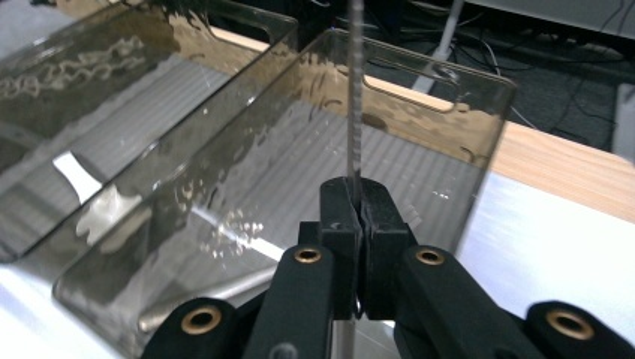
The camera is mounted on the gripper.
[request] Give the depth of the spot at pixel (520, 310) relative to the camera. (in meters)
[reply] I'd estimate 0.209 m.
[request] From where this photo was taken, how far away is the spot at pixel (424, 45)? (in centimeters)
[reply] 155.7 cm, roughly.
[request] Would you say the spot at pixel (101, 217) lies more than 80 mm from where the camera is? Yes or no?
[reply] yes
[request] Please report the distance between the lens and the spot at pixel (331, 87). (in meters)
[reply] Somewhere near 0.311 m.
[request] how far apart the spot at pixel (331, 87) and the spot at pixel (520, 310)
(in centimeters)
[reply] It comes to 23.3 cm.
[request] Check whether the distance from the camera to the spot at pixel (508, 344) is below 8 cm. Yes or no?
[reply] yes
